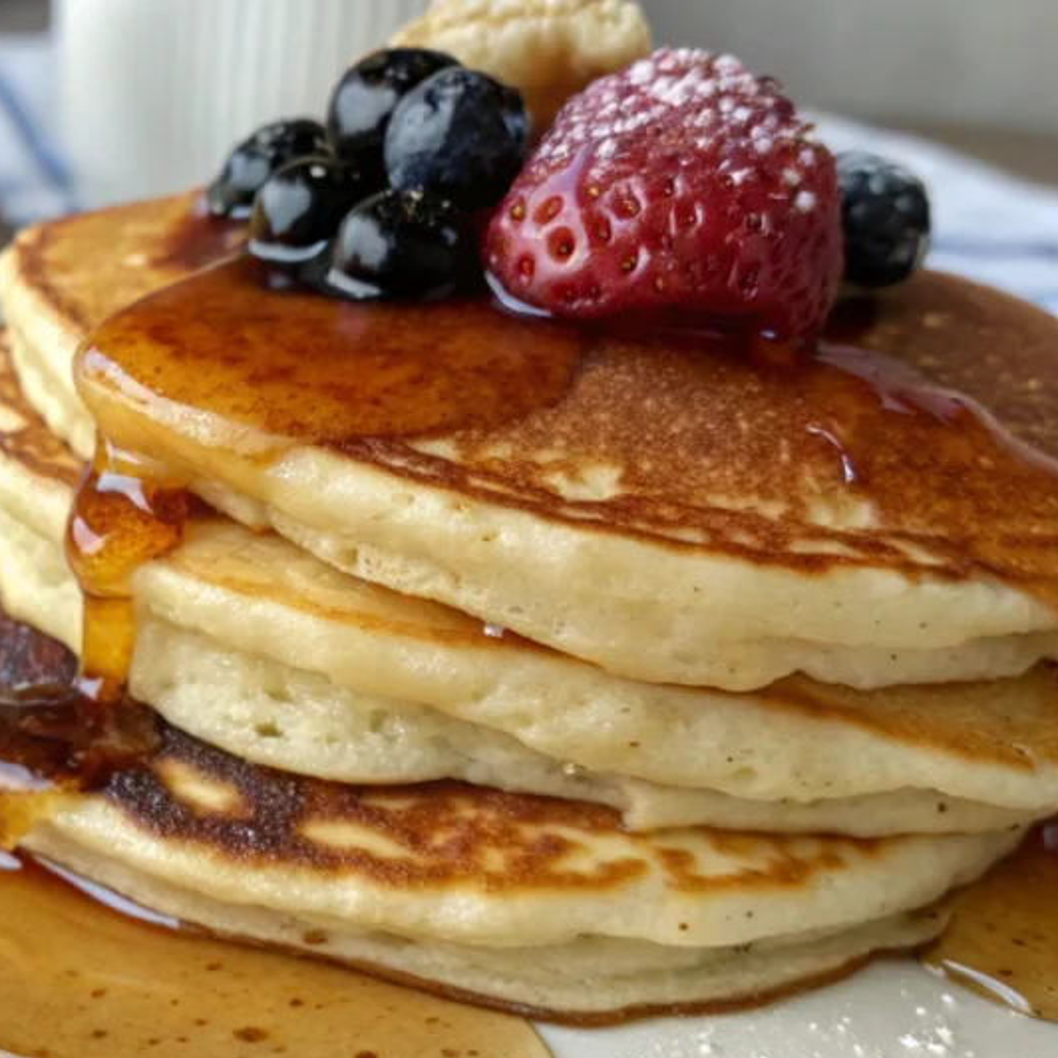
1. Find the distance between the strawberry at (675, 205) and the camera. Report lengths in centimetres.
I'd say 20 cm.
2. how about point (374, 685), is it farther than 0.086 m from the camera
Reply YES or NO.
YES.
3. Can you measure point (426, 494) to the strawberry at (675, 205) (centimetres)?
Straight line: 3 cm.
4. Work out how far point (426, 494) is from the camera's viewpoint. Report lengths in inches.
It's roughly 7 in from the lens.
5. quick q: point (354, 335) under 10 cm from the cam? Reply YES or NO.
NO.
